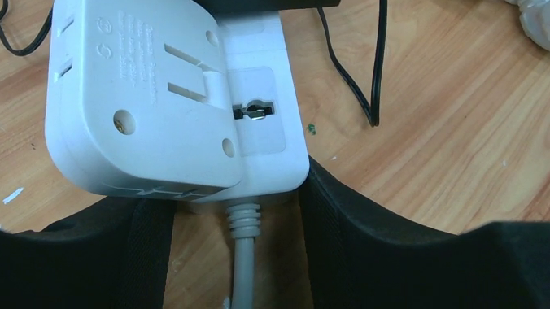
> Lateral shift needed to align the end effector with the white square adapter at (173,125)? (in mm) Roughly is fine. Digits only. Positive means left.
17
> Checking: how far is the white square adapter at (173,125) from my camera right now? (in mm) Roughly is fine. Digits only.
90
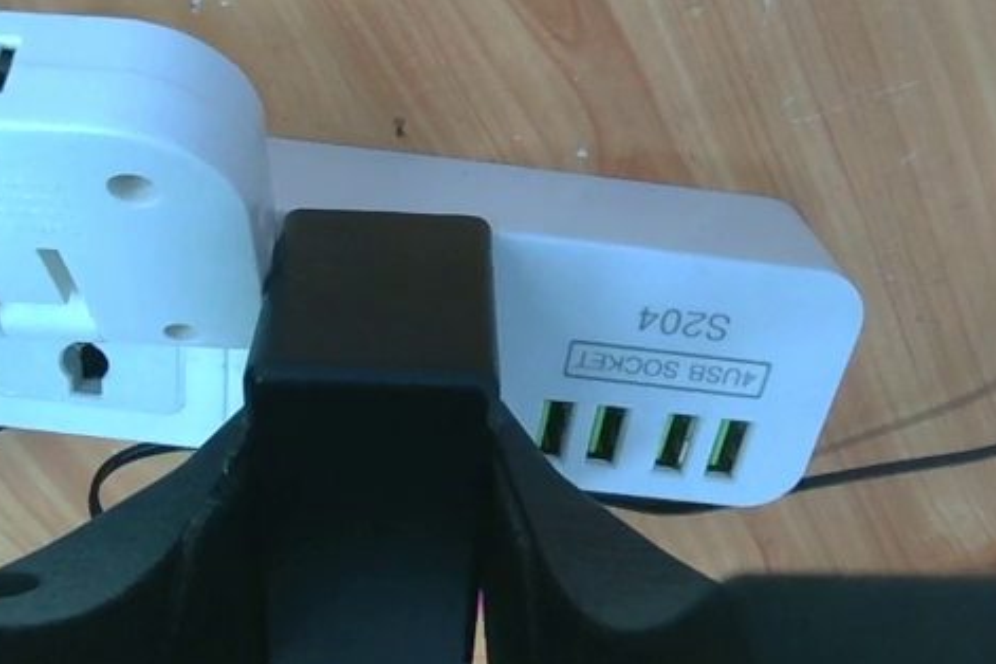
> Lateral shift needed to align the end effector with the white plastic USB socket block at (677,301)? (in mm) Roughly is fine. Digits only. Positive means left.
-49
> Checking: how far is the white plastic USB socket block at (677,301) from my camera right now? (in mm) Roughly is fine. Digits only.
150
